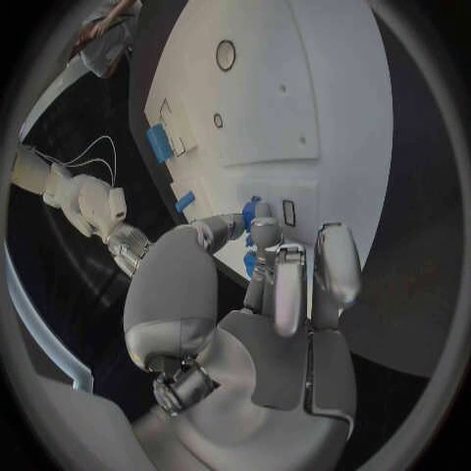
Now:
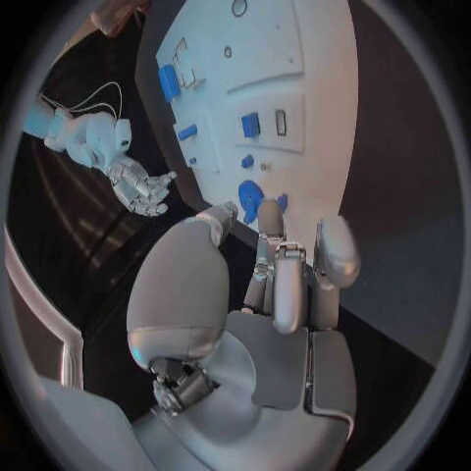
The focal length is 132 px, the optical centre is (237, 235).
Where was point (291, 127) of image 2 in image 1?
[302, 219]
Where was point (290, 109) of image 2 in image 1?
[301, 200]
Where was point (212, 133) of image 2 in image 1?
[211, 204]
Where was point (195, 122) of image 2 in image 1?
[192, 188]
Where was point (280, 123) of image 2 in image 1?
[288, 213]
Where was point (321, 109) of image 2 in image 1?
[339, 201]
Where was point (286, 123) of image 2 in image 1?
[295, 214]
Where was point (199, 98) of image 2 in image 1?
[193, 166]
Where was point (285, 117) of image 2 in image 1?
[293, 208]
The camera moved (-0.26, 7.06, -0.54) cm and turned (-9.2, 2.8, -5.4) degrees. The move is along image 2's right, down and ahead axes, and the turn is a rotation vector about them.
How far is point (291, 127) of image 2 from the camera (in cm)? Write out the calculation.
In image 1: (302, 219)
Lens distortion: too large to triangulate
Depth ~ 12.0 cm
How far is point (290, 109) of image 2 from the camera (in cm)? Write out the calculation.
In image 1: (301, 200)
Lens distortion: too large to triangulate
Depth ~ 10.8 cm
